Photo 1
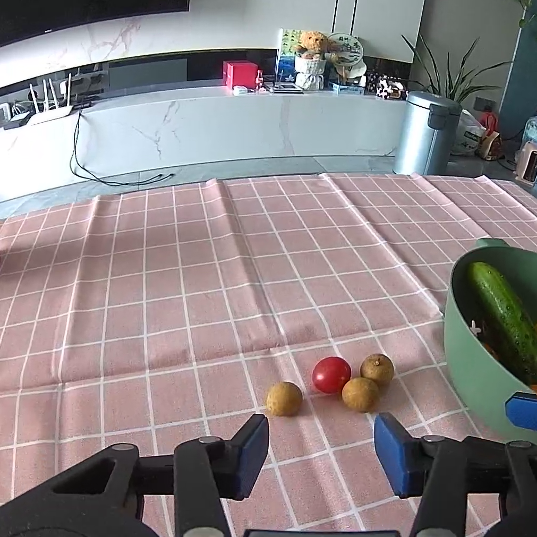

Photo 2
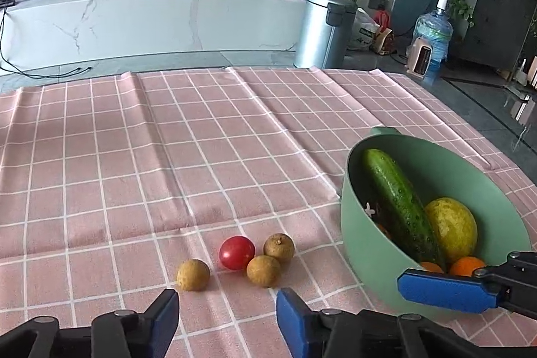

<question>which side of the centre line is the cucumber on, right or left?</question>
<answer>right</answer>
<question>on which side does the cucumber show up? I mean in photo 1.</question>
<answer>right</answer>
